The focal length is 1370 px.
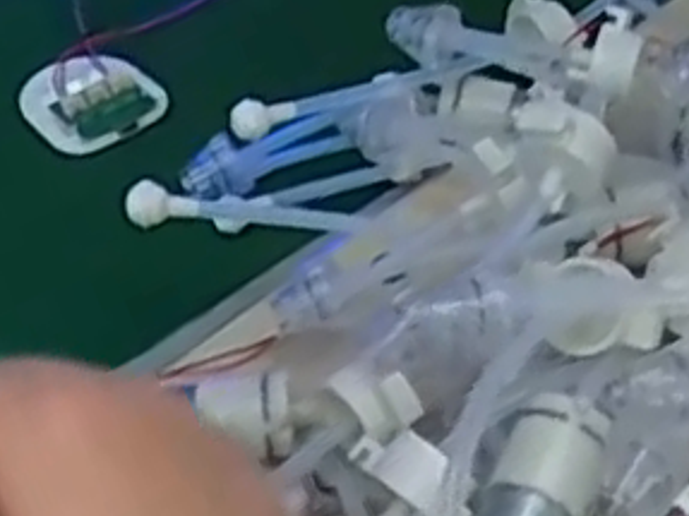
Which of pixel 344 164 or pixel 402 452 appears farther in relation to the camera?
pixel 344 164

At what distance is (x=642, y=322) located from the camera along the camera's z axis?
0.376 metres

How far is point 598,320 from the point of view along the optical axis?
0.379m

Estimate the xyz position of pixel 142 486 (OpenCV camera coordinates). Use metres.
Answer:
(-0.039, 0.046, 0.289)

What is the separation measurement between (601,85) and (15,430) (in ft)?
0.815

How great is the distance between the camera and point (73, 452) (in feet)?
0.957

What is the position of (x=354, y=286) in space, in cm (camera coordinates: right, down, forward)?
(0.4, 0.9, 44.6)

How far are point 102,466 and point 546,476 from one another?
121mm

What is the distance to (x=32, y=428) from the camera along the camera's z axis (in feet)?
0.968

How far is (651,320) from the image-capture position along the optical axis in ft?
1.230

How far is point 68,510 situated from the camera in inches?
11.33

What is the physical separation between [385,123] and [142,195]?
3.87 inches

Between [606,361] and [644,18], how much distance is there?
21.1 centimetres

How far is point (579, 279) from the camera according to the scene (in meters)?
0.381

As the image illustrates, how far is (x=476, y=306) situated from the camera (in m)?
0.353

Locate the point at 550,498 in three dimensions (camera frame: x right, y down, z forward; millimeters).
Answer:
(53, 62, 355)

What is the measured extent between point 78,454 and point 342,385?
12.4cm

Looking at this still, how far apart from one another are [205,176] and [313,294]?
110 mm

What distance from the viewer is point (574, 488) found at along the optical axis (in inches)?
13.98
